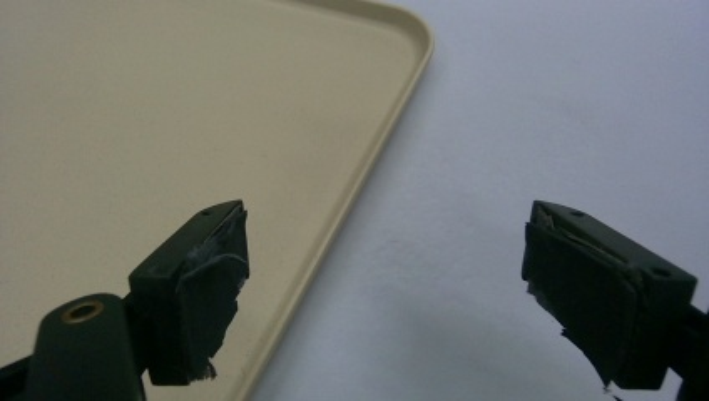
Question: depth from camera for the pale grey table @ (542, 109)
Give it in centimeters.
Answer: Its depth is about 19.5 centimeters.

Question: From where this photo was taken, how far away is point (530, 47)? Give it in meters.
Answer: Roughly 0.217 meters from the viewpoint.

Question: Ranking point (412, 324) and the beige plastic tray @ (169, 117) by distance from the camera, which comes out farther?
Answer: It would be the beige plastic tray @ (169, 117).

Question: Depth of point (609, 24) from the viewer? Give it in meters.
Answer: Close to 0.224 meters.

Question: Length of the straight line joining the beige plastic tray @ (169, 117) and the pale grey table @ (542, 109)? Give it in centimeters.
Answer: Straight line: 20.4 centimeters.

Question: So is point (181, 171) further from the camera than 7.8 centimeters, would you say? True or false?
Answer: True.

